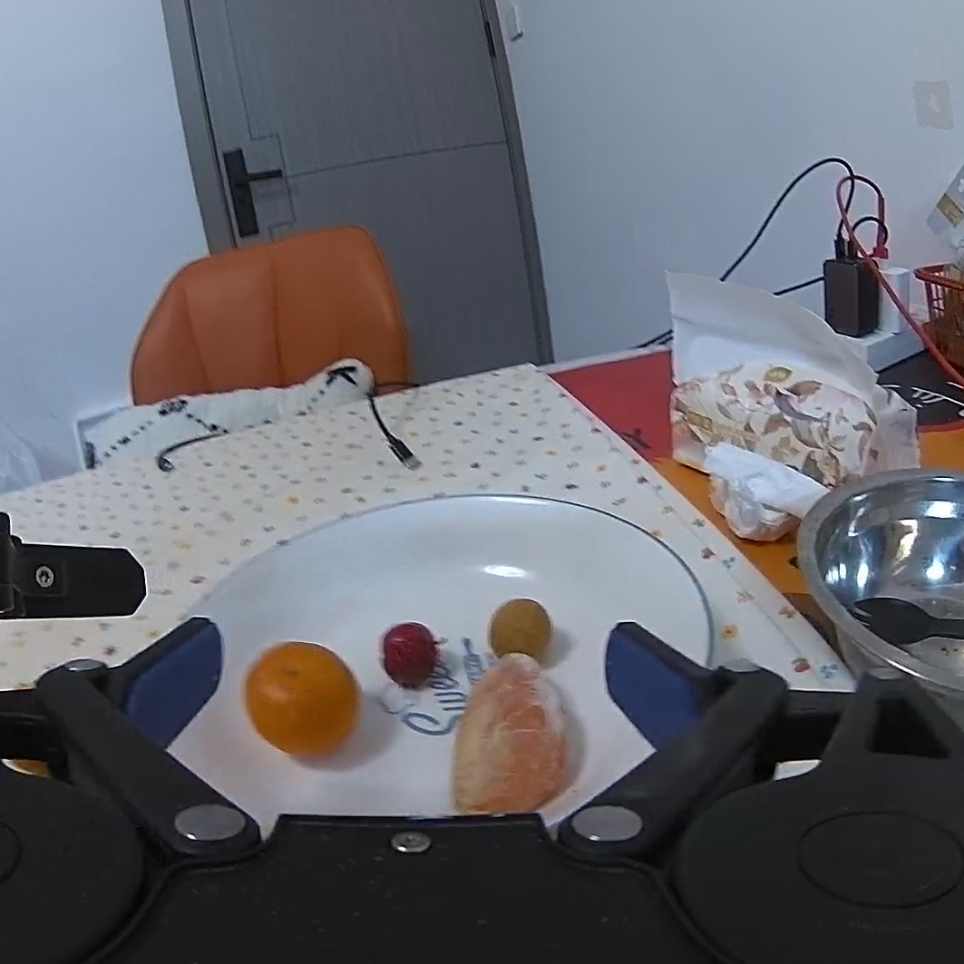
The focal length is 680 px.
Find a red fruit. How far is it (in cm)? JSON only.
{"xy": [408, 647], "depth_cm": 25.7}
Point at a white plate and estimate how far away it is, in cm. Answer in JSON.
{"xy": [438, 561], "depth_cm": 32.1}
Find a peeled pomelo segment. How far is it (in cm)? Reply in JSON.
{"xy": [509, 765], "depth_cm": 19.4}
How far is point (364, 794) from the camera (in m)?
0.215
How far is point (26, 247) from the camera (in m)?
1.583
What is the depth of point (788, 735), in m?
0.076
